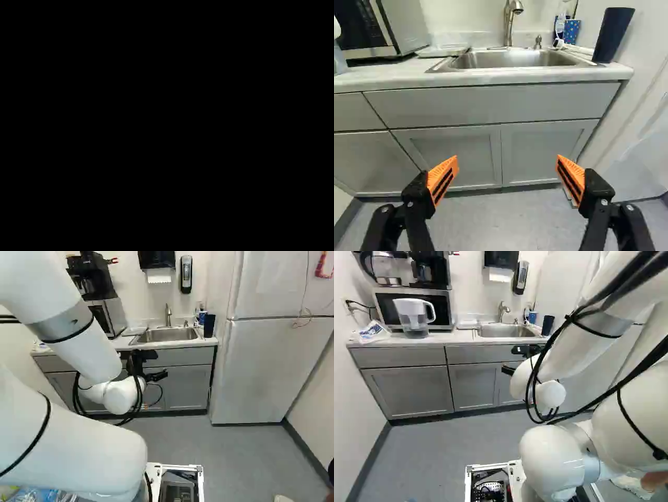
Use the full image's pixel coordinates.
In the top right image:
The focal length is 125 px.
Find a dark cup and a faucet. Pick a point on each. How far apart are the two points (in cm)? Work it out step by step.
Dark cup: pixel (613, 36), depth ~ 41.7 cm
Faucet: pixel (508, 24), depth ~ 69.2 cm
Difference across the image ~ 44.8 cm
Depth difference = 69.2 - 41.7 = 27.5 cm
Straight-line distance = sqrt(difference across the image**2 + depth difference**2) = sqrt(44.8**2 + 27.5**2) = 52.6 cm
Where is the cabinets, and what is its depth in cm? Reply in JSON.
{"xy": [453, 148], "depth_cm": 59.1}
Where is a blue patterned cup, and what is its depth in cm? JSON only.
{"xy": [571, 33], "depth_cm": 70.0}
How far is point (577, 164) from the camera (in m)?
0.753
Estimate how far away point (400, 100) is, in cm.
42.3
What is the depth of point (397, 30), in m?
0.490
